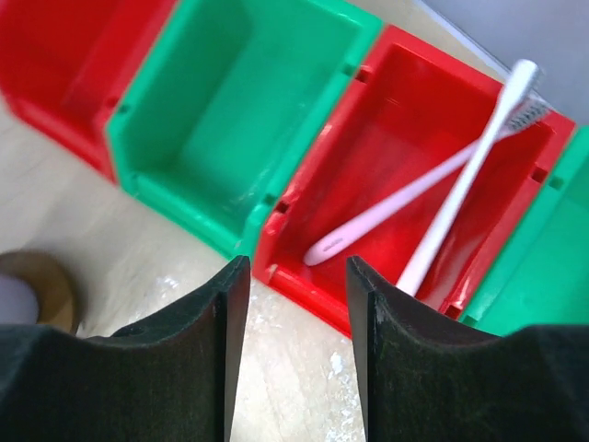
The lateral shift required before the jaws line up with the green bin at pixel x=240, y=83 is 48 mm to the left.
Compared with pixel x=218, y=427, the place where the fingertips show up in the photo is higher.
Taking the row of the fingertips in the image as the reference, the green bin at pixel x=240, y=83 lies above it.
